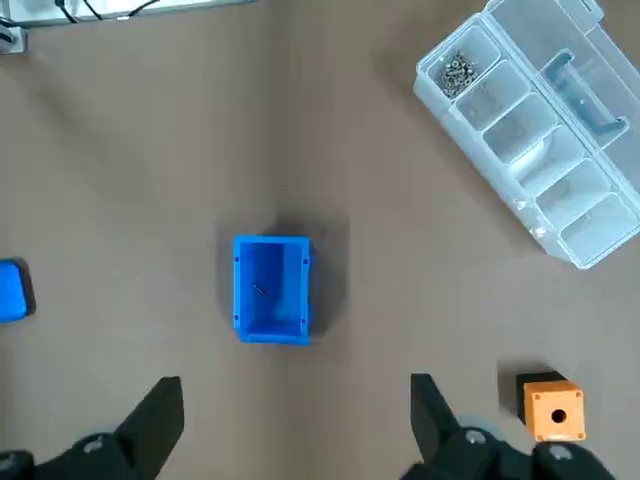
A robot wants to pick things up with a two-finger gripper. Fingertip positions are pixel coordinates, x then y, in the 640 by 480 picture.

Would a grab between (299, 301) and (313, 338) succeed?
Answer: No

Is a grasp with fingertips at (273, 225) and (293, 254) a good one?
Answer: No

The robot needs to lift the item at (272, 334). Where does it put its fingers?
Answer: [[226, 266], [262, 276]]

